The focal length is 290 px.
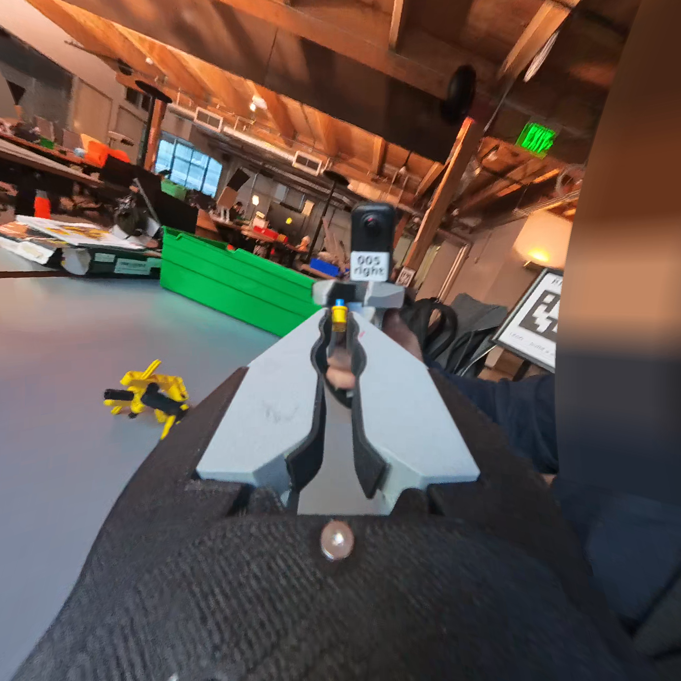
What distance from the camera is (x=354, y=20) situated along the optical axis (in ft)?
9.998

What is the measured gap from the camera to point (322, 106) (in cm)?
371.2

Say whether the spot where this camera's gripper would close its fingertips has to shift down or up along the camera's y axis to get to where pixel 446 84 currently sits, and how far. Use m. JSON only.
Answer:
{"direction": "up", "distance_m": 2.814}

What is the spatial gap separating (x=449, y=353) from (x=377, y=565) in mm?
1189

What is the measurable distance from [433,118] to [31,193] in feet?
13.018

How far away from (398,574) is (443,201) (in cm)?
421.3

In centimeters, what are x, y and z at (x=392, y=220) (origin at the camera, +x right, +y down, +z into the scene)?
(5.1, -11.8, 28.1)

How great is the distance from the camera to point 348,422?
330 mm

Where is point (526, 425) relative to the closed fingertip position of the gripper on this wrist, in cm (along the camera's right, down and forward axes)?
(24.3, 12.6, 22.1)

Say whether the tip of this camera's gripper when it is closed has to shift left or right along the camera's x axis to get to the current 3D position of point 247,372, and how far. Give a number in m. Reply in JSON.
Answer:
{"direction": "left", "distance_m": 0.030}

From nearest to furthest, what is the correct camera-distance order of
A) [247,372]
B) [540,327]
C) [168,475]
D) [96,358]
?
1. [168,475]
2. [247,372]
3. [96,358]
4. [540,327]

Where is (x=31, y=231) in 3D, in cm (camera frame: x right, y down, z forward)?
(-43.6, -15.4, 40.3)

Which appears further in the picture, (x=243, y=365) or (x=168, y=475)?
(x=243, y=365)

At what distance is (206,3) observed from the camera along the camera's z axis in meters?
3.371

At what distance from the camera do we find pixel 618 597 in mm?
216

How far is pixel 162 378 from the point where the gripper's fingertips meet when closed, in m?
0.155

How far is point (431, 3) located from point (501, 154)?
2143 mm

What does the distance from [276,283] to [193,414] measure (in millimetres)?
419

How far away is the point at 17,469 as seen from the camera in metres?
0.152

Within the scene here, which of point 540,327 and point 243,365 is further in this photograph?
point 540,327

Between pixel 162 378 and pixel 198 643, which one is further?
pixel 162 378

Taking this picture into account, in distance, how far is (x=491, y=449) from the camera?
0.069m

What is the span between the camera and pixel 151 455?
0.068m

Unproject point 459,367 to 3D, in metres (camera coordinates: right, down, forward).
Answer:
(0.483, 0.108, 1.156)

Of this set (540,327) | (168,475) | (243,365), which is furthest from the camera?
(540,327)

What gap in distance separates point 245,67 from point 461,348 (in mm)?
4652

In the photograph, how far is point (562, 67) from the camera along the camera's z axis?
2.817 m
